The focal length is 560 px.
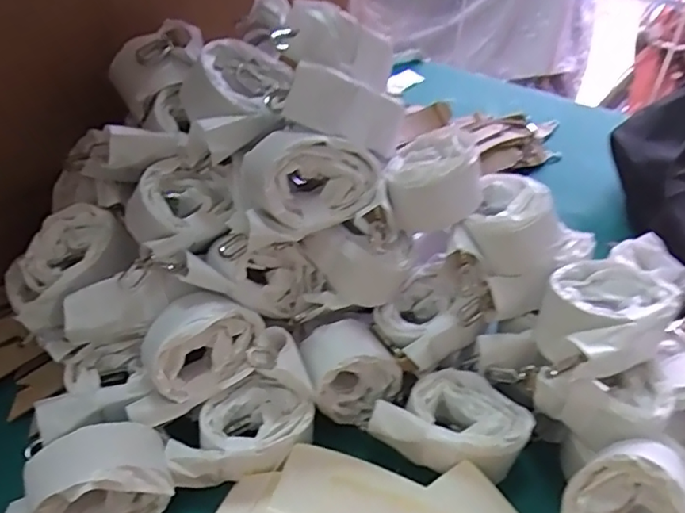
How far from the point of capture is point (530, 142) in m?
0.916

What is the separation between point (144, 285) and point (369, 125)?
0.716ft

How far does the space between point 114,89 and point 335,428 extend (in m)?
0.370

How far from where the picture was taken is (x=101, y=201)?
0.492m

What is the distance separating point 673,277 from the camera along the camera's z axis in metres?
0.613

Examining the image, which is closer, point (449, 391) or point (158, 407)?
point (158, 407)

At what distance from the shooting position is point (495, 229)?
437mm

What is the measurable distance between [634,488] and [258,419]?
0.878 ft

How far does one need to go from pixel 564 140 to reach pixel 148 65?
2.578 feet

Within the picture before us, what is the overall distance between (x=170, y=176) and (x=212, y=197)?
0.039 meters

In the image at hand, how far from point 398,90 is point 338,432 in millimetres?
890

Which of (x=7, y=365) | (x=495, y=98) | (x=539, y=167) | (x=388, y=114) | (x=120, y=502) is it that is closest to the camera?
(x=120, y=502)

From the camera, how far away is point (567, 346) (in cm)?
40.8

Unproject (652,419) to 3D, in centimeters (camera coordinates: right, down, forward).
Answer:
(21.2, 11.2, 39.3)

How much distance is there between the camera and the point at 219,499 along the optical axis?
422 mm

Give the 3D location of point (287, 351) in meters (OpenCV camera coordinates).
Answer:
(-0.042, 0.072, 0.424)

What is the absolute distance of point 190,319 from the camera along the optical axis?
0.412 m

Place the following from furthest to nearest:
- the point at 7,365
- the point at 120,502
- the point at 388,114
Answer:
the point at 7,365 > the point at 388,114 > the point at 120,502

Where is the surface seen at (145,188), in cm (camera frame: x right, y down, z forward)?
(-15.7, -5.4, 44.6)

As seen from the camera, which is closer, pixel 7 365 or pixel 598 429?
pixel 598 429

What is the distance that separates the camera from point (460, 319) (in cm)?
45.3

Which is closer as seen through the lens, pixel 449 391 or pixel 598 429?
pixel 598 429

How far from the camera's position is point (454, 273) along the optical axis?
450 mm
